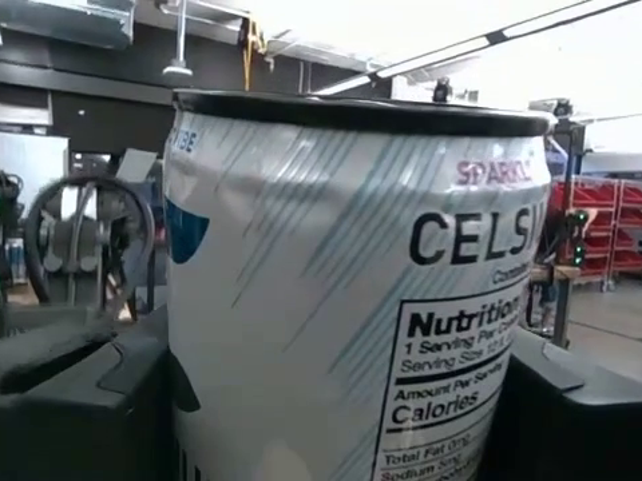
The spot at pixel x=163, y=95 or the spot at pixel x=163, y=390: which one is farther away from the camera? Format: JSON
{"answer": "spot at pixel x=163, y=95"}

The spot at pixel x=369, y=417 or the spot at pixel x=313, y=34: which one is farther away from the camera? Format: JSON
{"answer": "spot at pixel x=313, y=34"}

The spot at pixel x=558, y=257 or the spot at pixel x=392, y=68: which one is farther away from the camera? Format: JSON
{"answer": "spot at pixel x=392, y=68"}

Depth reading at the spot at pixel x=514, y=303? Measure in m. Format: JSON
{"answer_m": 0.07}

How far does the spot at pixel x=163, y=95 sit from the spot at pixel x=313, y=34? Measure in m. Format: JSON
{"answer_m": 1.62}

